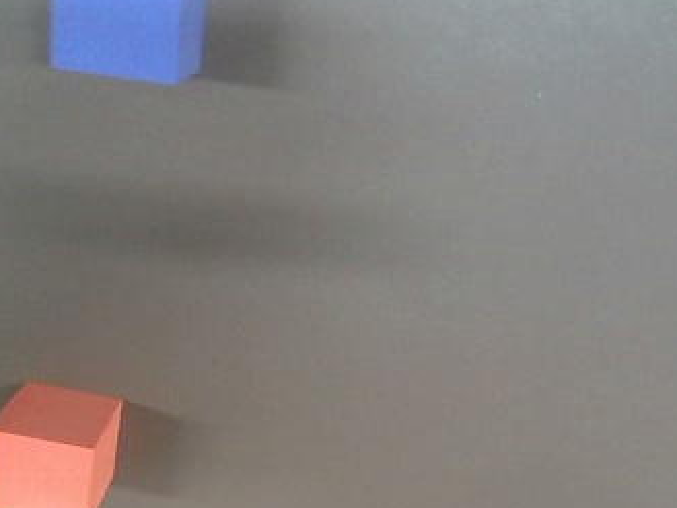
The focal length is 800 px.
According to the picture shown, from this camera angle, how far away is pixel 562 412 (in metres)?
0.497

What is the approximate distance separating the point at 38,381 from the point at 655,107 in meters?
0.403

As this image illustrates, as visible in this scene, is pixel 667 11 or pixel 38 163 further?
pixel 38 163

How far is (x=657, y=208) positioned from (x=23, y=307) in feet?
1.248

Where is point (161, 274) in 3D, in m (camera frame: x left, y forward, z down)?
(0.105, 0.476, 0.012)

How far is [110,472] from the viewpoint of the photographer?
1.664ft

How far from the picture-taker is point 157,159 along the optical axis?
0.453 metres

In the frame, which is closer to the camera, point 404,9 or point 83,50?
point 83,50

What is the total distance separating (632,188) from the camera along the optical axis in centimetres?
44.8

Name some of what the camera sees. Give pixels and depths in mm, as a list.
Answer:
- purple block (122,3): 368 mm
- orange block (52,455): 452 mm

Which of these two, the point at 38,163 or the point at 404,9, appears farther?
the point at 38,163

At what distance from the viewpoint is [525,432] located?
1.651ft

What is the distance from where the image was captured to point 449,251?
465mm

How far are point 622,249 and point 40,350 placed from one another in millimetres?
358

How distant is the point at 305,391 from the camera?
49.9 cm

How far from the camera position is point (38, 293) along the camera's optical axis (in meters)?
0.484

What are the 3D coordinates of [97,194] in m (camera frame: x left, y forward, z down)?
(0.139, 0.461, -0.034)

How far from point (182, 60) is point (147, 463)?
0.892 feet
